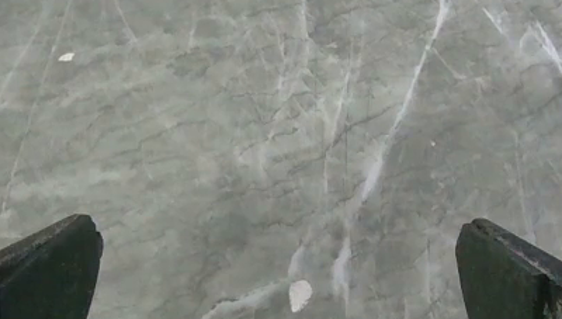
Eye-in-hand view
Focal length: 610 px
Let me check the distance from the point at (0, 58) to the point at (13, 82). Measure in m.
0.014 m

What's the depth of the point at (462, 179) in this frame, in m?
0.231 m

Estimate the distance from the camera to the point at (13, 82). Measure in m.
0.240 m

